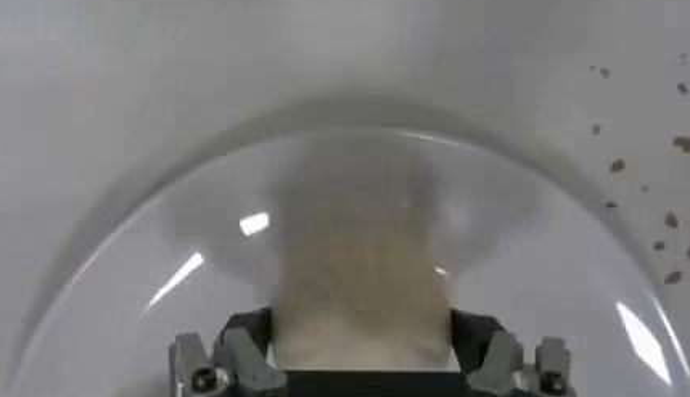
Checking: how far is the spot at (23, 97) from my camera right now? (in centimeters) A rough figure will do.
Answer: 25 cm
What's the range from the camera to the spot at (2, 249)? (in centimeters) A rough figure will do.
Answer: 24 cm
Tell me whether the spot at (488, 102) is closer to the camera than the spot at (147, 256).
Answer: no
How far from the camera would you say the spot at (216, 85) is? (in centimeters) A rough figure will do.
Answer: 26 cm
